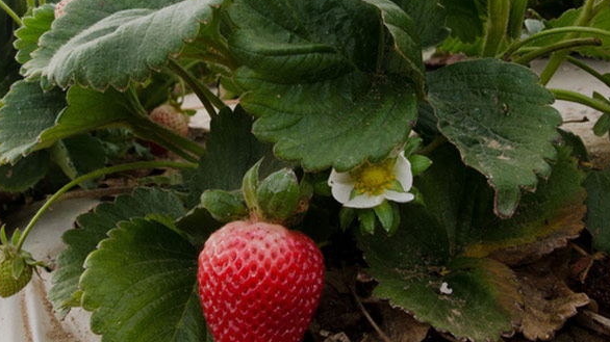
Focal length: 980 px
Looking at this photo, what's the depth of the white strawberry flower near (374,183)? I need it in mm.
Answer: 302 mm
What's the straight distance from the green leaf near (318,59) over to the point at (331,19)? I need it in mm.
Answer: 15 mm
Distance from the point at (360,191) to the point at (268,116)? I need it in mm.
Answer: 37 mm
What's the z-distance of the green leaf near (318,59) from the camera? I need it in mm.
Answer: 311 mm
Let me know the depth of the red strawberry near (258,293). I need it in mm.
Answer: 286 mm
what depth is the point at (268,116) at
I need it in mm.
Answer: 304 mm
